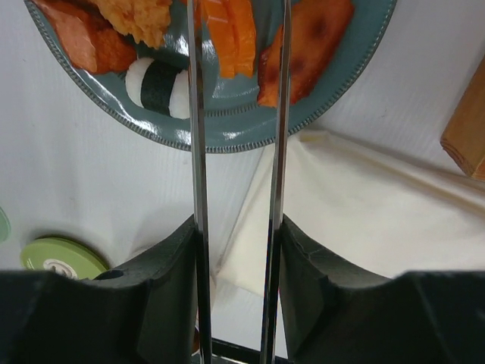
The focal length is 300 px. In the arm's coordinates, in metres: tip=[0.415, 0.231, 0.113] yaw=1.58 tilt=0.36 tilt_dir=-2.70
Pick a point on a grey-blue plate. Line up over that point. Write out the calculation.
Grey-blue plate: at (239, 125)
Going straight down, the gripper lands at: (256, 148)
Error right in the picture ≈ -0.013 m
Error up in the picture ≈ 0.016 m
Picture right, in the arm's axes = (cos(yaw), sin(yaw)) = (cos(1.58), sin(1.58)) = (-0.009, 1.000)
Picture up, in the arm's axes = (-sin(yaw), cos(yaw)) = (-1.000, -0.009)
Move = error right × picture right + error up × picture up = -0.013 × (-0.009, 1.000) + 0.016 × (-1.000, -0.009) = (-0.016, -0.013) m
New position = tip + move = (0.415, 0.231) + (-0.016, -0.013) = (0.399, 0.218) m
Distance to move = √((-0.016)² + (-0.013)²) = 0.021 m
Lined up before the move (within 0.02 m)? 0.021 ≥ 0.02, so no
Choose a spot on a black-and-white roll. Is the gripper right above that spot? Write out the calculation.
Black-and-white roll: at (157, 85)
Going straight down, the gripper lands at: (256, 148)
Error right in the picture ≈ -0.062 m
Error up in the picture ≈ 0.048 m
Picture right, in the arm's axes = (cos(yaw), sin(yaw)) = (cos(1.58), sin(1.58)) = (-0.009, 1.000)
Picture up, in the arm's axes = (-sin(yaw), cos(yaw)) = (-1.000, -0.009)
Move = error right × picture right + error up × picture up = -0.062 × (-0.009, 1.000) + 0.048 × (-1.000, -0.009) = (-0.047, -0.062) m
New position = tip + move = (0.415, 0.231) + (-0.047, -0.062) = (0.368, 0.169) m
Distance to move = √((-0.047)² + (-0.062)²) = 0.078 m
Lined up (within 0.02 m)? 0.078 ≥ 0.02, so no
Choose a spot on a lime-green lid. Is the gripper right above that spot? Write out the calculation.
Lime-green lid: at (61, 255)
Going straight down, the gripper lands at: (256, 148)
Error right in the picture ≈ -0.227 m
Error up in the picture ≈ -0.164 m
Picture right, in the arm's axes = (cos(yaw), sin(yaw)) = (cos(1.58), sin(1.58)) = (-0.009, 1.000)
Picture up, in the arm's axes = (-sin(yaw), cos(yaw)) = (-1.000, -0.009)
Move = error right × picture right + error up × picture up = -0.227 × (-0.009, 1.000) + (-0.164) × (-1.000, -0.009) = (0.166, -0.226) m
New position = tip + move = (0.415, 0.231) + (0.166, -0.226) = (0.581, 0.005) m
Distance to move = √(0.166² + (-0.226)²) = 0.280 m
Lined up (within 0.02 m)? 0.280 ≥ 0.02, so no
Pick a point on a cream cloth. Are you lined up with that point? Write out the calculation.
Cream cloth: at (395, 216)
Going straight down, the gripper lands at: (256, 148)
Error right in the picture ≈ 0.110 m
Error up in the picture ≈ -0.048 m
Picture right, in the arm's axes = (cos(yaw), sin(yaw)) = (cos(1.58), sin(1.58)) = (-0.009, 1.000)
Picture up, in the arm's axes = (-sin(yaw), cos(yaw)) = (-1.000, -0.009)
Move = error right × picture right + error up × picture up = 0.110 × (-0.009, 1.000) + (-0.048) × (-1.000, -0.009) = (0.047, 0.110) m
New position = tip + move = (0.415, 0.231) + (0.047, 0.110) = (0.462, 0.341) m
Distance to move = √(0.047² + 0.110²) = 0.120 m
Lined up (within 0.02 m)? 0.120 ≥ 0.02, so no
